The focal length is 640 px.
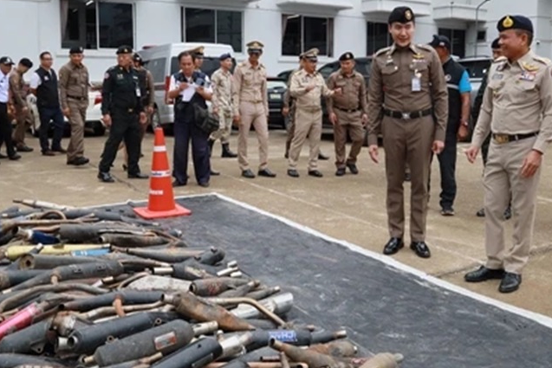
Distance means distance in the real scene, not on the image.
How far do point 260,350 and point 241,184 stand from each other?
5.60 m

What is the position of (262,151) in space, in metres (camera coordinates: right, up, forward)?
(-0.20, 0.47, 9.31)

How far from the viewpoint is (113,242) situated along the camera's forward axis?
15.6 ft

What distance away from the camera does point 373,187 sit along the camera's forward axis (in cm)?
844

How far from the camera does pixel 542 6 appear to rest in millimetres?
22742

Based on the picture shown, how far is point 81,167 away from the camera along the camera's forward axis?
33.2 feet

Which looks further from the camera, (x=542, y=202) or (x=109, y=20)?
(x=109, y=20)

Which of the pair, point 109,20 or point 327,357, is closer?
point 327,357

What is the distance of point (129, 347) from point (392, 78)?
3.24 metres

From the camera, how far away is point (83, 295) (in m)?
3.58

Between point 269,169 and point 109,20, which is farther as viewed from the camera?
point 109,20

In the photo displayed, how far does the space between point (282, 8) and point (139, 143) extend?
496 inches

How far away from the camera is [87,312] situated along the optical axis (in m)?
3.35

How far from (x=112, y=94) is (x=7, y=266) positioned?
16.2 feet

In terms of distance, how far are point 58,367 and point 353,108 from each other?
7.20 metres

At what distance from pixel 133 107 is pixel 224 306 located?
5880mm

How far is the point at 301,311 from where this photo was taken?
13.0ft

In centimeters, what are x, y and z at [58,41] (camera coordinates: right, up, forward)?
(-574, 380, 1731)

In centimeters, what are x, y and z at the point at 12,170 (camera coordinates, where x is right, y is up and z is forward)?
(-390, 21, 983)

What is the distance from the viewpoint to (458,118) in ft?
23.3

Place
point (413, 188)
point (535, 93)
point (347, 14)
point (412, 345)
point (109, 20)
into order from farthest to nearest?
point (347, 14)
point (109, 20)
point (413, 188)
point (535, 93)
point (412, 345)

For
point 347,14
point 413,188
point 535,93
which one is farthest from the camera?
point 347,14

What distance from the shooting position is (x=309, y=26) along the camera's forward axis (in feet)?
69.8
